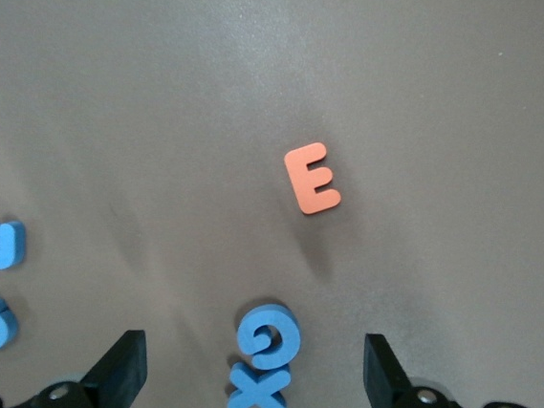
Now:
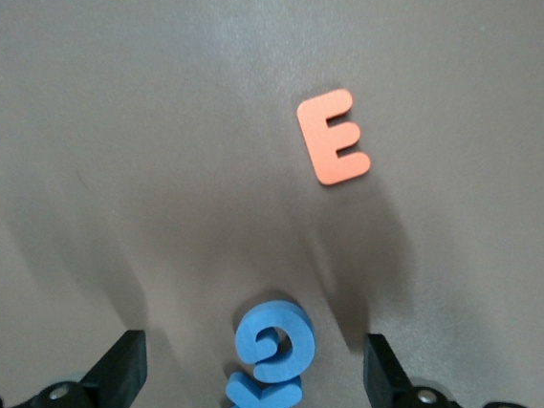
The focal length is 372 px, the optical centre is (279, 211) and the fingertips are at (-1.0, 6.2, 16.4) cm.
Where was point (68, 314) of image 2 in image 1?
[99, 319]
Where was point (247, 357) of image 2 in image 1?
[246, 350]
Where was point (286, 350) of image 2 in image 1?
[278, 343]
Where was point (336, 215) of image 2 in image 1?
[315, 237]
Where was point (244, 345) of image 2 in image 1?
[244, 340]
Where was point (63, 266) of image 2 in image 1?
[96, 279]
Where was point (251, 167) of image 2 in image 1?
[249, 200]
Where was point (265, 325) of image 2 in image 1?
[260, 324]
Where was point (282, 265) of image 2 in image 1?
[273, 275]
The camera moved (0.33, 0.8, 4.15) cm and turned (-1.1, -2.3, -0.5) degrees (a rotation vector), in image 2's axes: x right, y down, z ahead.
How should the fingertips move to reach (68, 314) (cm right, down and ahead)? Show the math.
Same point in image 1: (99, 319)
Lens distortion: small
With the camera's turn undone = (99, 319) rotated by (1.1, 2.3, 0.5) degrees = (117, 308)
Disparity in x = 117 - 68 = 49 px
Pixels from centre = 117 - 279 = -162 px
Depth = (focal length × move right - pixels from centre × move ahead) / disparity = (372 × 0.33 - (-162) × 4.15) / 49 = (122.76 - (-672.3)) / 49 = 795.06 / 49 = 16.2 cm
Right of the camera ≈ -9.3 cm
Down from the camera ≈ 4.6 cm
From the fingertips = (right, down, depth) - fingertips = (-9.3, 4.6, 16.2) - (-1.0, 6.2, 16.4) = (-8.3, -1.6, -0.2) cm
Between the fingers? no
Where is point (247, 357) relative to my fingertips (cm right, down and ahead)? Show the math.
Same point in image 1: (246, 350)
Lens distortion: small
With the camera's turn undone = (246, 350) rotated by (1.1, 2.3, 0.5) degrees = (260, 341)
Disparity in y = 341 - 357 = -16 px
Pixels from centre = 341 - 211 = 130 px
Depth = (focal length × move down - pixels from centre × move ahead) / disparity = (372 × 0.8 - 130 × 4.15) / (-16) = (297.6 - 539.5) / (-16) = -241.9 / (-16) = 15.1 cm
Right of the camera = (x - centre x) × depth / focal length = (247 - 279) × 15.1 / 372 = -1.3 cm
Down from the camera = (y - centre y) × depth / focal length = (357 - 211) × 15.1 / 372 = 5.9 cm
From the fingertips = (right, down, depth) - fingertips = (-1.3, 5.9, 15.1) - (-1.0, 6.2, 16.4) = (-0.3, -0.3, -1.3) cm
Between the fingers? yes
